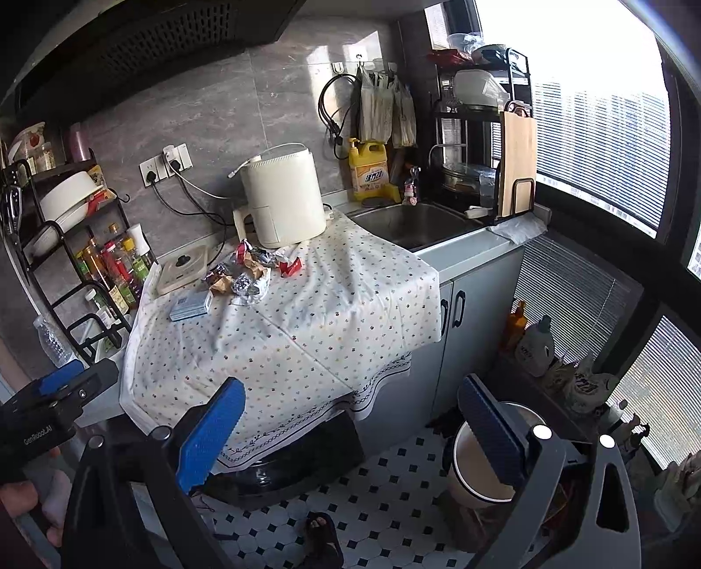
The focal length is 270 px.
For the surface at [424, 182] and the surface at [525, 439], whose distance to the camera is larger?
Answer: surface at [424, 182]
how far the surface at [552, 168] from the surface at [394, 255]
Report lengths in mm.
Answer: 653
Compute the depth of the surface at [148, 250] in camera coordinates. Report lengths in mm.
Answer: 706
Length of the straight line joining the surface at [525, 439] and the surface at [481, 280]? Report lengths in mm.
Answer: 682
